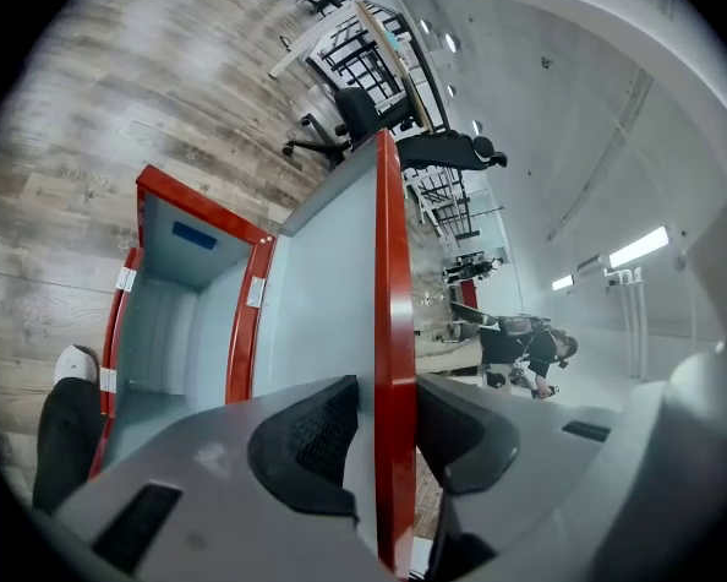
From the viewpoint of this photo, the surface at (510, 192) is 402.0 centimetres away.
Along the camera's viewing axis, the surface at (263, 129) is 76.2 centimetres out.
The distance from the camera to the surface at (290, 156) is 92.5 centimetres.
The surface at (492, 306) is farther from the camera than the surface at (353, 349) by 433.1 centimetres.
